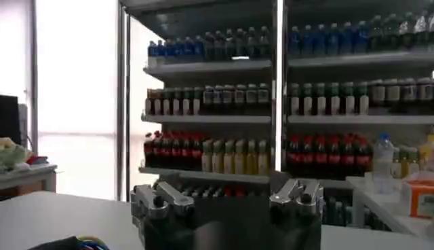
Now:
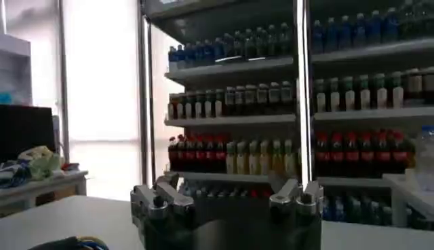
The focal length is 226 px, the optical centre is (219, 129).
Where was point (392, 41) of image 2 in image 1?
[362, 52]
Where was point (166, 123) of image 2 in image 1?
[143, 119]
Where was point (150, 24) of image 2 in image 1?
[130, 17]
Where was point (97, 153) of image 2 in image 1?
[69, 146]
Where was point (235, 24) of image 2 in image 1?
[217, 24]
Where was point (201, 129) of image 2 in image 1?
[178, 126]
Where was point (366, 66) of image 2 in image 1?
[338, 74]
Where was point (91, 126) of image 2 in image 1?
[63, 117]
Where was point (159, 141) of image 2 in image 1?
[134, 136]
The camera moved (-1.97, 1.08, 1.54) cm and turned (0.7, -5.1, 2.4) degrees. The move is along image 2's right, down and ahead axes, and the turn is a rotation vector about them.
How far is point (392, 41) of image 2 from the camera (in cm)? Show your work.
In image 1: (362, 52)
Lens distortion: small
Without the rotation = (362, 52) rotated by (-0.7, 5.1, -2.4) degrees = (388, 44)
Shift in x = 388 − 392 = -4 px, too small to triangulate
Depth ≈ 120.3 cm
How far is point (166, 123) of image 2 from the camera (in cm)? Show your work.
In image 1: (143, 119)
Lens distortion: small
Without the rotation = (143, 119) rotated by (-0.7, 5.1, -2.4) degrees = (165, 125)
Shift in y = 125 − 123 = 2 px, too small to triangulate
Depth ≈ 162.2 cm
